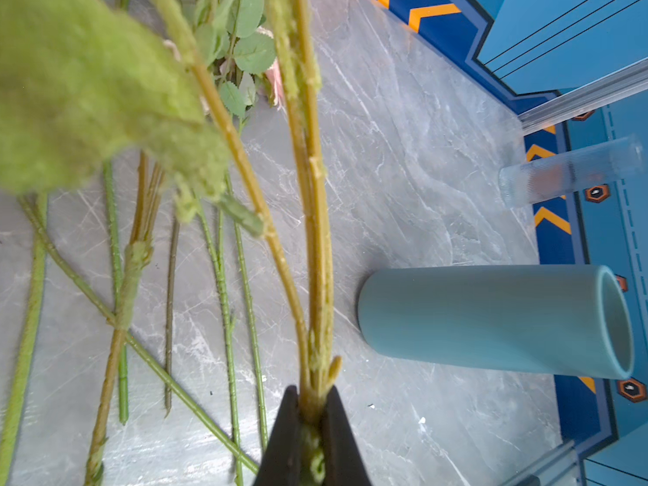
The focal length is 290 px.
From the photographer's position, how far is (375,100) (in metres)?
0.432

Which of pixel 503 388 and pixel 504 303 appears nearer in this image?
pixel 504 303

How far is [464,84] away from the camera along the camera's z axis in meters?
0.614

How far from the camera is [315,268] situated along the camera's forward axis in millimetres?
83

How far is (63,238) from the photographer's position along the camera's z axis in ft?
0.663

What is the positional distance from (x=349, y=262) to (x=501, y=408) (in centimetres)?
40.7

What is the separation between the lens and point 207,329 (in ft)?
0.832

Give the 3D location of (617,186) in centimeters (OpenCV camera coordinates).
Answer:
(65.5, -11.8, 67.9)

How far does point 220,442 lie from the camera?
0.250 m

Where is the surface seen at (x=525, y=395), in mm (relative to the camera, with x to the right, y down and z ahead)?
(386, 274, 586)

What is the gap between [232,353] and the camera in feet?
0.861

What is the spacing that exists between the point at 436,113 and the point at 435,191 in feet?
0.467

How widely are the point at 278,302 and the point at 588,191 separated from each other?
814mm

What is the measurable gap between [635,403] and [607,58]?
0.668 m

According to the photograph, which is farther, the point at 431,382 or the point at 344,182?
the point at 431,382

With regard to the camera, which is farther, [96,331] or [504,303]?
[504,303]

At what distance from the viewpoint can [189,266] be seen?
0.251 meters
